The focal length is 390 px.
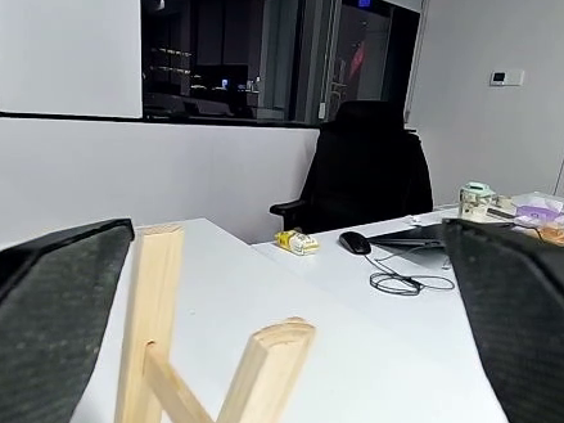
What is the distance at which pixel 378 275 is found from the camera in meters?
0.821

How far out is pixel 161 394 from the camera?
0.245m

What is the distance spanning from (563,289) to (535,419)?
0.078 ft

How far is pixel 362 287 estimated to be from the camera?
766 mm

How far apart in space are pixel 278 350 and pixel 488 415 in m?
0.438

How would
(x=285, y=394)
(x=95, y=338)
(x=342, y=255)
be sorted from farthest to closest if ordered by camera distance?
(x=342, y=255), (x=285, y=394), (x=95, y=338)

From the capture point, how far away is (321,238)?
101.4 cm

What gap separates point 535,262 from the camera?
66 mm

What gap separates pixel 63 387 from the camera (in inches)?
2.88

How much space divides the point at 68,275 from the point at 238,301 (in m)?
0.625

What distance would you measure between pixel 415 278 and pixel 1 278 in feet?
2.738

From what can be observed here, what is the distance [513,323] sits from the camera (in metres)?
0.070

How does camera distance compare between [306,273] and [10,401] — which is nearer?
[10,401]

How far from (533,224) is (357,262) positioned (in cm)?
61.2

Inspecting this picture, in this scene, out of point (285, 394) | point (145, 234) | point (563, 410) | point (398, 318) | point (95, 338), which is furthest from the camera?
point (398, 318)

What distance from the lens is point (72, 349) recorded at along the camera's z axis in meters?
0.076

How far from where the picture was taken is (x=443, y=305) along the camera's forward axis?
0.721m

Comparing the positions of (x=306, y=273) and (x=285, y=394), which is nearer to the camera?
(x=285, y=394)

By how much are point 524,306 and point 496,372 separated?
0.058 ft

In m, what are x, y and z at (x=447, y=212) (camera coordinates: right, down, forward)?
(0.569, 0.004, 1.315)

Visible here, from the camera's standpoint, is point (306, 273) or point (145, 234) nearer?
point (145, 234)

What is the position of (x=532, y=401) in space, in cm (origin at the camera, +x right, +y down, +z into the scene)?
(4.3, 3.2, 6.5)

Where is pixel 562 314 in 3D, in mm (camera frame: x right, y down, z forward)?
(43, 16, 59)
